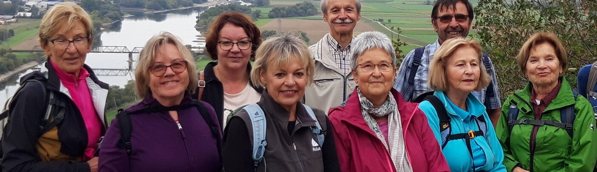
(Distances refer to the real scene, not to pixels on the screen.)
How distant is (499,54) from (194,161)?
16.7 ft

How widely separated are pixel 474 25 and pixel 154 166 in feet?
19.7

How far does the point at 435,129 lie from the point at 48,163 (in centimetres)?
199

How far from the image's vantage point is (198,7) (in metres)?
19.6

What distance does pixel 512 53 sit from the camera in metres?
7.23

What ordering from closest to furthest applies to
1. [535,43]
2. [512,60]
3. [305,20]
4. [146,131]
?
[146,131] < [535,43] < [512,60] < [305,20]

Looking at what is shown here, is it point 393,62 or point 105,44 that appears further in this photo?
point 105,44

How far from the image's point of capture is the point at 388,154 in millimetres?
2902

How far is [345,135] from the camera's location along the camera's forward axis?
2.95m

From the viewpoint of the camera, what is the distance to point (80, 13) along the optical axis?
3152mm

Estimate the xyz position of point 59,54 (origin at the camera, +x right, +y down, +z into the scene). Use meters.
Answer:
(-1.22, -0.16, 3.05)

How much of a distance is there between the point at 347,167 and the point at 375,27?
19.1 ft

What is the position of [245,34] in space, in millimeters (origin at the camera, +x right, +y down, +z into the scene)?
(-330, -321, 3675)

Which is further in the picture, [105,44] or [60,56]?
[105,44]

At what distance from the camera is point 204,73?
12.1 ft

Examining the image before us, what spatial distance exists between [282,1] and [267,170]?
56.2ft

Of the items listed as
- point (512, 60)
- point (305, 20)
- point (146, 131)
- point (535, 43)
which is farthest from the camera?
point (305, 20)

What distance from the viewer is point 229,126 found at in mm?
2691

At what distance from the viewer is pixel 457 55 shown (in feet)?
10.9

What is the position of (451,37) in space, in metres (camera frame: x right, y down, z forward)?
(1.10, -0.35, 4.15)

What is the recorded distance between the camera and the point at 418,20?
1381cm

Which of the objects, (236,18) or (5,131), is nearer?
(5,131)

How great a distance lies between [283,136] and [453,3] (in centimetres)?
204
